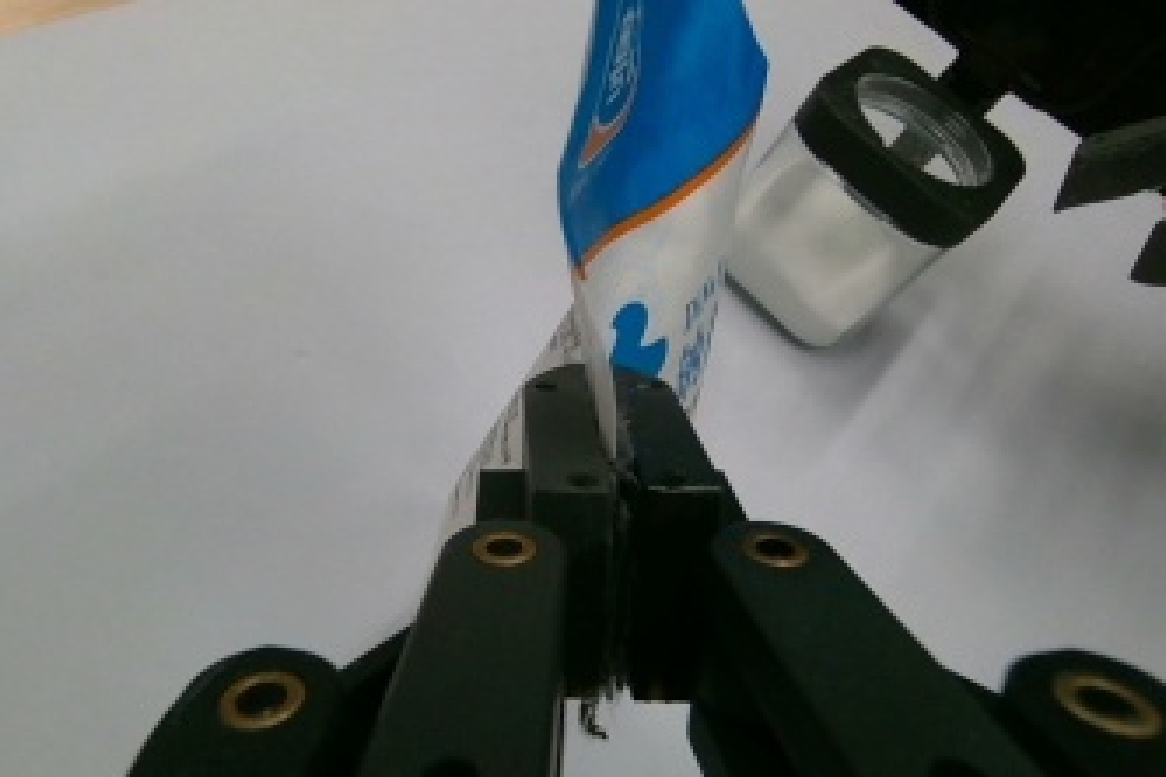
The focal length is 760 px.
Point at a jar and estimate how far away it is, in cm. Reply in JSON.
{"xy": [870, 194], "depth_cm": 25.2}
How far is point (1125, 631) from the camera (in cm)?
27.8
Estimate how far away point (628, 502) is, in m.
0.084
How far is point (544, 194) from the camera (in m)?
0.305
